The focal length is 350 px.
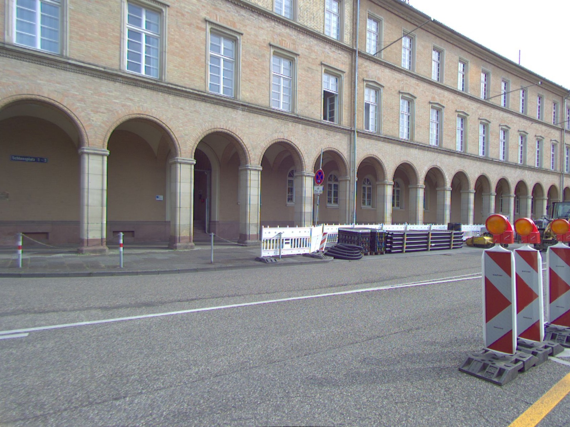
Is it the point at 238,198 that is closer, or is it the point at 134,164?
the point at 134,164

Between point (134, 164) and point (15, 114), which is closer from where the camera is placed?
point (15, 114)

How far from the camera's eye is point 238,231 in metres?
15.9

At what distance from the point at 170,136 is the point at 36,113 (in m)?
5.07

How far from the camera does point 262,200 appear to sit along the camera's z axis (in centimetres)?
1951

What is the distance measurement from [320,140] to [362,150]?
9.94 feet

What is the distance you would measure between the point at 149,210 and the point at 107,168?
2.37m

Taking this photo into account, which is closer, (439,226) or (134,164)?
(134,164)

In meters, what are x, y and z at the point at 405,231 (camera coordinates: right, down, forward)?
(5.64, 0.81, 16.11)

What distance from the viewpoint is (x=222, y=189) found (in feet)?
59.4

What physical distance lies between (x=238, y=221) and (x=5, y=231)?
8501 millimetres

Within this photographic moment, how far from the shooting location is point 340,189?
63.1 feet

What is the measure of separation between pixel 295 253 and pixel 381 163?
10.4 m

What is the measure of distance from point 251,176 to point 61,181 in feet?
24.4

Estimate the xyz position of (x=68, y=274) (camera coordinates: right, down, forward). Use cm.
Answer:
(-503, 136, 839)

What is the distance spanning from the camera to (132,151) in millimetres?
15637

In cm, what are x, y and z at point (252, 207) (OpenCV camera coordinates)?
(-141, -24, 1563)

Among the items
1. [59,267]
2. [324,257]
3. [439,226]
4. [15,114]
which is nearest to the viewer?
[59,267]

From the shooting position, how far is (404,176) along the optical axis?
2638 centimetres

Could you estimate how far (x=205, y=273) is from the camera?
898 centimetres

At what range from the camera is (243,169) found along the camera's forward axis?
15.5 meters

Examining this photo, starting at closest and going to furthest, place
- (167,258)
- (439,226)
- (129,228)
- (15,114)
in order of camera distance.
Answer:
1. (167,258)
2. (15,114)
3. (129,228)
4. (439,226)

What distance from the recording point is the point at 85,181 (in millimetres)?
11854
